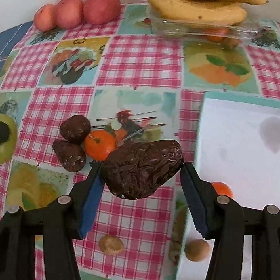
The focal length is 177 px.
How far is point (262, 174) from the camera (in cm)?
16.9
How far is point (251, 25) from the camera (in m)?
0.207
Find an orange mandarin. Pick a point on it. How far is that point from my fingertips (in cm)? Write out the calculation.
Where the fingertips would meet: pixel (142, 169), depth ≈ 12.9 cm
Orange mandarin: pixel (100, 143), depth ≈ 18.9 cm
Ahead = object depth − fingertip depth = 18.9 − 12.9 = 6.0 cm
Right of the fingertips ≈ -4.5 cm
Down from the fingertips ≈ -1.2 cm
Distance = √(ahead² + right² + down²) = √(6.0² + (-4.5)² + (-1.2)²) = 7.6 cm
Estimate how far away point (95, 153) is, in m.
0.189
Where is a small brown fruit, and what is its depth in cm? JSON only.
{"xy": [197, 250], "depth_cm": 13.3}
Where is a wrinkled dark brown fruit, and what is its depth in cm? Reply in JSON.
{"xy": [142, 172], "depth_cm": 10.3}
